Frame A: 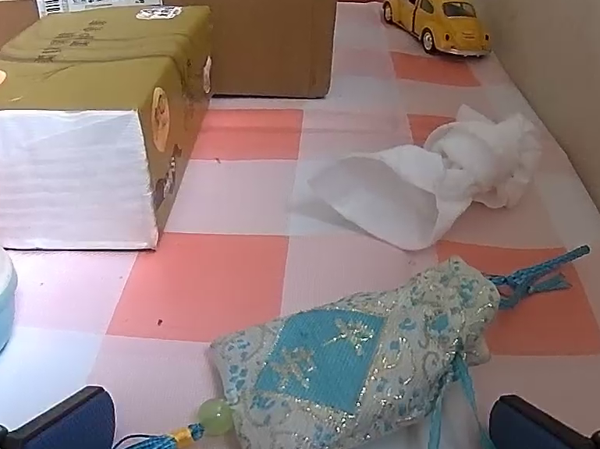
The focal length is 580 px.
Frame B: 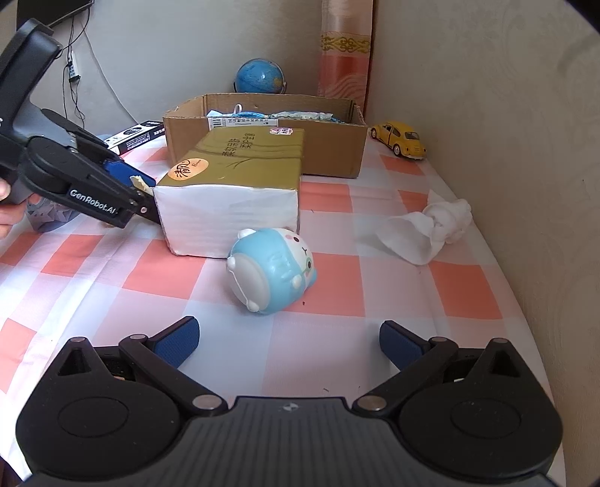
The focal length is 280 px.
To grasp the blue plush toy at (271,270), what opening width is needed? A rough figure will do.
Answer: about 5 cm
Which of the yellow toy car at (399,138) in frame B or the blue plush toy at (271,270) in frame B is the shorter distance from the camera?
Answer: the blue plush toy
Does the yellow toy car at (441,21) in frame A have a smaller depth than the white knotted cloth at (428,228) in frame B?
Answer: nope
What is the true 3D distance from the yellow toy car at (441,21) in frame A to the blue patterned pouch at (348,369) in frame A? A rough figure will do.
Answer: about 33 cm
